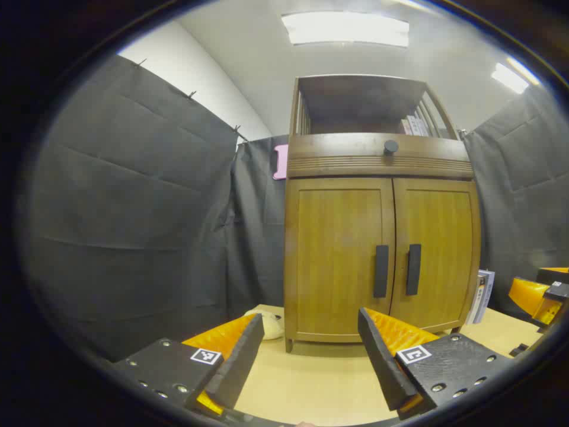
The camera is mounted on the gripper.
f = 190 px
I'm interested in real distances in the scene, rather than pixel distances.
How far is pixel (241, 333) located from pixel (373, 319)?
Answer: About 82mm
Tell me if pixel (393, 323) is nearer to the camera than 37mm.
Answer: No
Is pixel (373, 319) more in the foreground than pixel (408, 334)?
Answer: No
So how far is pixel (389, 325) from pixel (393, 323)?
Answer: About 3mm
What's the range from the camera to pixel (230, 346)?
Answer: About 73mm
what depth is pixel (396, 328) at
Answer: About 74mm
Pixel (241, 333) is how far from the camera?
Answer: About 89mm
